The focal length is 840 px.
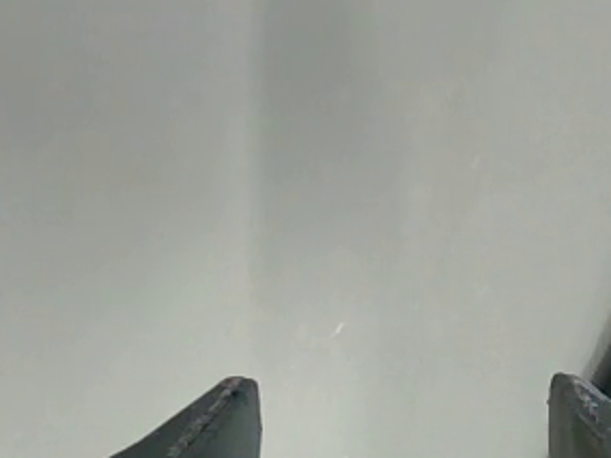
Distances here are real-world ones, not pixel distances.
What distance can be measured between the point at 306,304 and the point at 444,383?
0.175ft

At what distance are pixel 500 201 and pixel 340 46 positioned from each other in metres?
0.066

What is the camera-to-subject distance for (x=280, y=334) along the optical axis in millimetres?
235

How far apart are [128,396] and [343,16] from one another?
0.376 ft

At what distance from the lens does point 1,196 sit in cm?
20.8

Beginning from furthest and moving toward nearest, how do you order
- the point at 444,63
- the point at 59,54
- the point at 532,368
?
the point at 532,368, the point at 444,63, the point at 59,54

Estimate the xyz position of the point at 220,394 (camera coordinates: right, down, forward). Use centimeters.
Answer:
(-1.3, 2.7, 13.6)

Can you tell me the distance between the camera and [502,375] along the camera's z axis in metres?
0.259

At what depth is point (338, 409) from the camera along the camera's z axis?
24.6 centimetres

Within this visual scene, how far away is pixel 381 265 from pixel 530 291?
51 mm

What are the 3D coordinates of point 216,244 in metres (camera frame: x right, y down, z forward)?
(-0.023, 0.004, 0.224)

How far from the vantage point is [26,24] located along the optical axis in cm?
20.0

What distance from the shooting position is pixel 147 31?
0.680 ft

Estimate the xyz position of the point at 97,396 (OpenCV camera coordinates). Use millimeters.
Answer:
(-54, 45, 226)

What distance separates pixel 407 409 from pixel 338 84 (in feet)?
0.328

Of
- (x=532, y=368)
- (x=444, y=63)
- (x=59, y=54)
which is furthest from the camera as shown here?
(x=532, y=368)

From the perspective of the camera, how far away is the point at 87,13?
203 millimetres

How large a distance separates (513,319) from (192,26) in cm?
12.7

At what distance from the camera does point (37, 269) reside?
0.214m

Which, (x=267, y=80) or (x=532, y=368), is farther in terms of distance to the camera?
(x=532, y=368)

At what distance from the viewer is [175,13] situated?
20.8cm

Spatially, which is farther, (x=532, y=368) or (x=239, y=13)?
(x=532, y=368)
